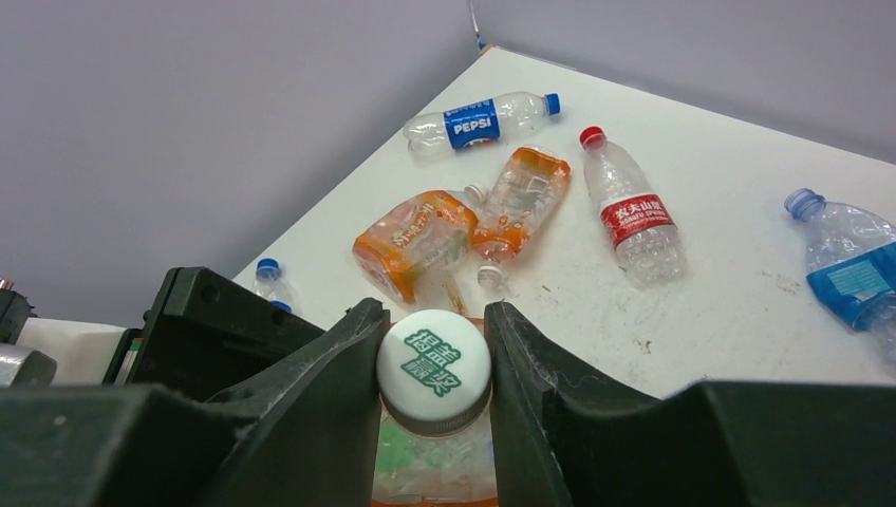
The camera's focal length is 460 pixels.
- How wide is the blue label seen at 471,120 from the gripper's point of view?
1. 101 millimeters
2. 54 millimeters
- 2
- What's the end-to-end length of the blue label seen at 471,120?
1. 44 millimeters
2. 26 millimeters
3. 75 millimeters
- 3
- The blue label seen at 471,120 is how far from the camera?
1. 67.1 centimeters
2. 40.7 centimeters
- 1
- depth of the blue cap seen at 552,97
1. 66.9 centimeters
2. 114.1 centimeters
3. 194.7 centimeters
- 1
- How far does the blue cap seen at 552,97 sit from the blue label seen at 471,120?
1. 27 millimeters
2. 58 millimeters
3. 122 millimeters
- 3
